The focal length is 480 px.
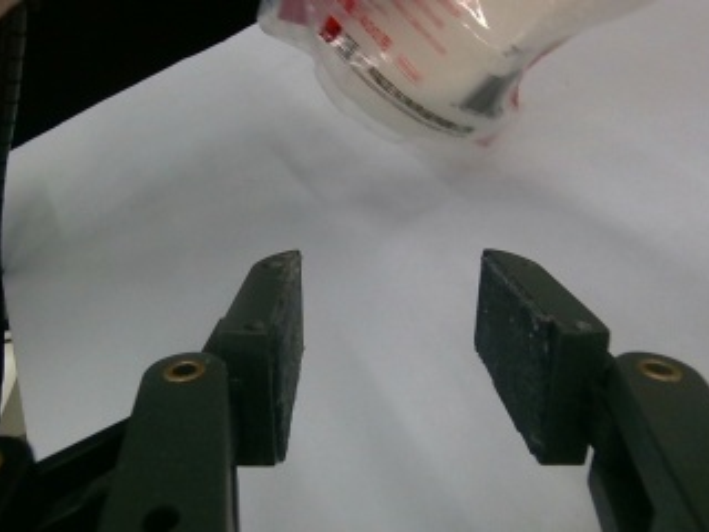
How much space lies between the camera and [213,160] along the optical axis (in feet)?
1.034

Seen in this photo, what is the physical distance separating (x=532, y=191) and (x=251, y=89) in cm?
22.1

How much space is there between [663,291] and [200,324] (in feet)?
0.685

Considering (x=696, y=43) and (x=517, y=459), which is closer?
(x=517, y=459)

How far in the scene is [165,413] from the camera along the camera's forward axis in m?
0.060

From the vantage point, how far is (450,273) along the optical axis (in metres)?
0.224

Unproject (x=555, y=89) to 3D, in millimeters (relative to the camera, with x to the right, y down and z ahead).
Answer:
(117, -103, 280)

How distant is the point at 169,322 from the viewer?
24.6 centimetres

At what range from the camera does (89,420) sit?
0.224 m

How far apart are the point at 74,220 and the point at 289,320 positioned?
28.4cm

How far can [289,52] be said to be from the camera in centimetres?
37.4

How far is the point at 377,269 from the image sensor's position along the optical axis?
235mm

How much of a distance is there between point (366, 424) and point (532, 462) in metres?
0.063

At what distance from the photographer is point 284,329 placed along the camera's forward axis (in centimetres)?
8.4

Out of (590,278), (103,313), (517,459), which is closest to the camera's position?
(517,459)

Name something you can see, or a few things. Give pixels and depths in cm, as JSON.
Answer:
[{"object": "pouch", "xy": [439, 67], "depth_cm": 17.5}]

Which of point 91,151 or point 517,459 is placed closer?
point 517,459

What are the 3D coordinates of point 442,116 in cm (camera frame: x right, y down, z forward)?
(3.4, -5.8, 18.6)
